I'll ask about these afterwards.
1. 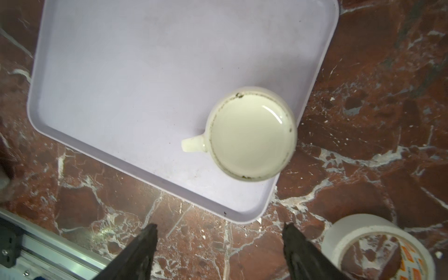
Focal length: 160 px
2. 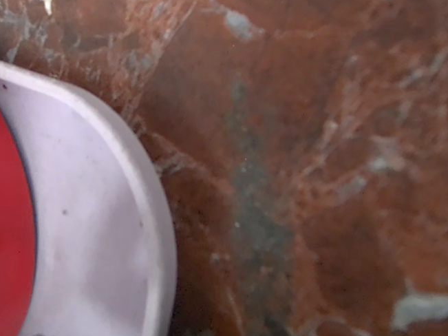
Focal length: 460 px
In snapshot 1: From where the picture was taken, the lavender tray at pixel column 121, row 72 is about 8.9 inches away.
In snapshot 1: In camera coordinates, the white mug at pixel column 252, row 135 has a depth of 3.9 inches.
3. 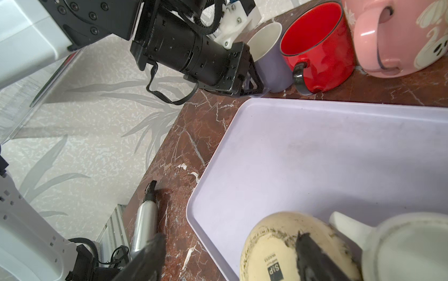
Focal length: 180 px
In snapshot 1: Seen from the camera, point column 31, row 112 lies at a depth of 9.7 inches.
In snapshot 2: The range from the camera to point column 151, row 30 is 3.8 inches.
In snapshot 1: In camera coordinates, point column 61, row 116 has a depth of 9.8 inches.
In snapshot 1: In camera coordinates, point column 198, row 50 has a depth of 8.0 inches.
